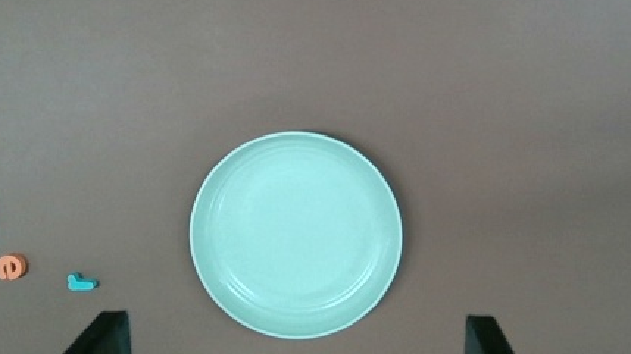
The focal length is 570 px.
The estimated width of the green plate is 198 millimetres.
